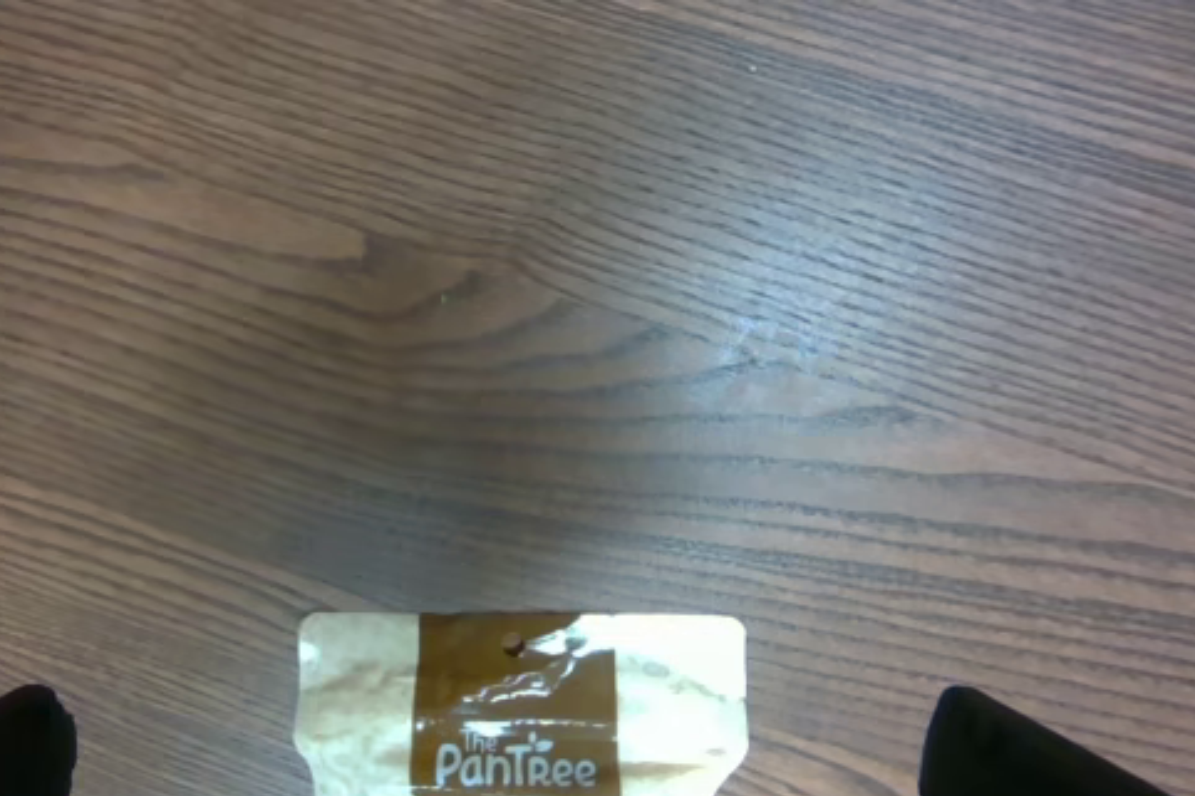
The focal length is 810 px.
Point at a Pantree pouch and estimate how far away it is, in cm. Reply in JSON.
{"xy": [521, 740], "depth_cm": 27.2}
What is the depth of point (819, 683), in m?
0.280
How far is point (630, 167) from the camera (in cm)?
25.6
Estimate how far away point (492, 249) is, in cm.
26.4
